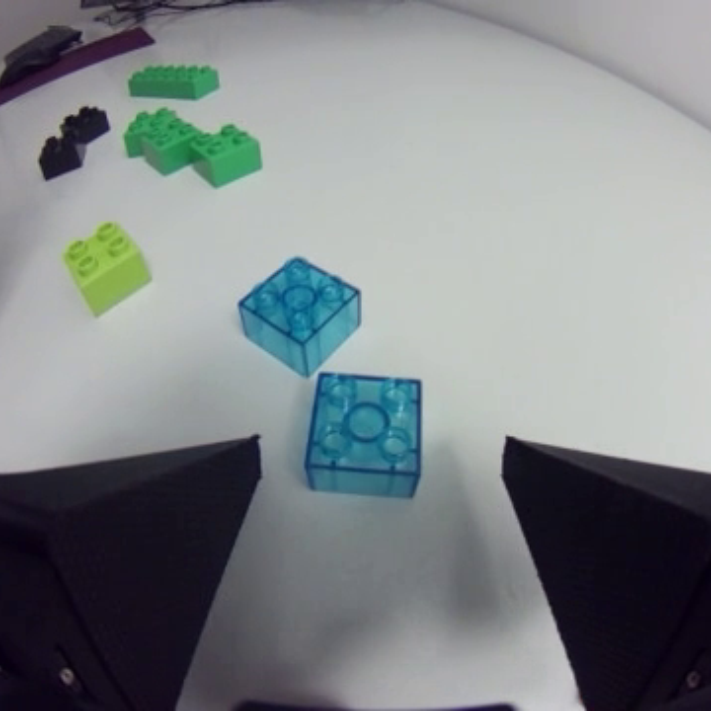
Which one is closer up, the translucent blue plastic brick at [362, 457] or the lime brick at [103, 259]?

The translucent blue plastic brick

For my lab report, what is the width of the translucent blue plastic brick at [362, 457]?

Approximately 0.031 m

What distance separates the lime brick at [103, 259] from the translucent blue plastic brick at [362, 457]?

Approximately 0.138 m

